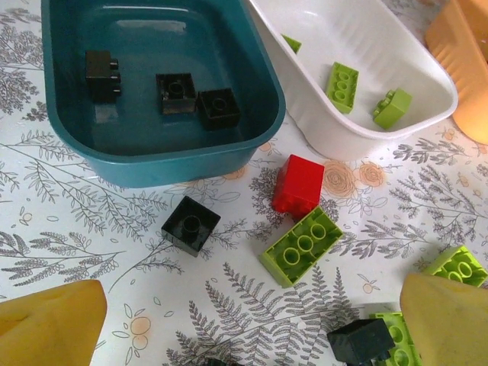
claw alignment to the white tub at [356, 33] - 13.6 cm to the right, 7.9 cm up
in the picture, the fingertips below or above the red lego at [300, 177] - below
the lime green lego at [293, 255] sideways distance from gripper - 3.4 cm to the right
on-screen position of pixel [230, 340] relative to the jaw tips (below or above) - below
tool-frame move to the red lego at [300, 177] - 4.2 cm to the right, 3.1 cm down, 15.4 cm forward
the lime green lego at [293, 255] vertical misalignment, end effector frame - 7.7 cm down
